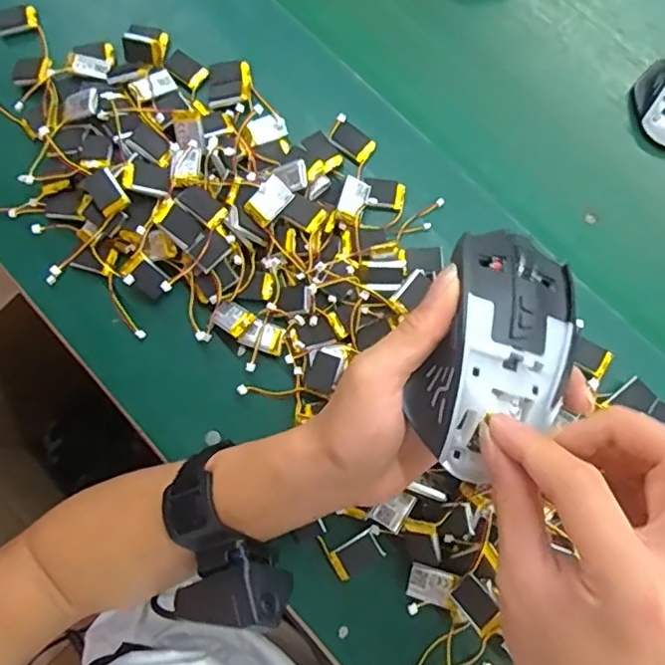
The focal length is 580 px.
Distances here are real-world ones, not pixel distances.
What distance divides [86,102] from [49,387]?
672 millimetres

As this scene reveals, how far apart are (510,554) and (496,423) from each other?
51 mm

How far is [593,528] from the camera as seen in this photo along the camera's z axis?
20.0 cm

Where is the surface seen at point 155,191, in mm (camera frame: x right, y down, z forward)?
(-125, -100, 413)

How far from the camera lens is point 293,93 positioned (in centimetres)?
45.5

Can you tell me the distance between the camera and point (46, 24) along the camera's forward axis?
479mm

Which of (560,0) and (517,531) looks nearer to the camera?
(517,531)

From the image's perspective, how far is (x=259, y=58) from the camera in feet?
1.53

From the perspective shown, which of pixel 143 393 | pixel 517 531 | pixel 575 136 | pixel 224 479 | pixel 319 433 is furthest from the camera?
pixel 575 136

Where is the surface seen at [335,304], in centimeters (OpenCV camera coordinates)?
(0.2, -2.0, 40.7)

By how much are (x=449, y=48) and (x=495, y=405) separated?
353 millimetres

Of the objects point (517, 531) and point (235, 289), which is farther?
point (235, 289)

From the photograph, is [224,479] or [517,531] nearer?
[517,531]

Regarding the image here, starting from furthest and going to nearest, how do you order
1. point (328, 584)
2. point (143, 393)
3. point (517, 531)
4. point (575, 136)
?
1. point (575, 136)
2. point (143, 393)
3. point (328, 584)
4. point (517, 531)

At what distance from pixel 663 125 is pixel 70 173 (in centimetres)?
44.6

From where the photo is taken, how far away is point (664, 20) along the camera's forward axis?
1.580ft

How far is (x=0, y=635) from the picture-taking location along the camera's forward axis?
0.31m

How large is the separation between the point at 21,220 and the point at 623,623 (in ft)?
1.48

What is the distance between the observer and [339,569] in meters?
0.37

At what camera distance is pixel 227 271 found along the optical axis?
40.8 cm

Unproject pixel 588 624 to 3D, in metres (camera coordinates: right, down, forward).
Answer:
(0.086, 0.098, 0.195)

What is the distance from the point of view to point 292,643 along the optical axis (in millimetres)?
482

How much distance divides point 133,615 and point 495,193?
0.45 meters
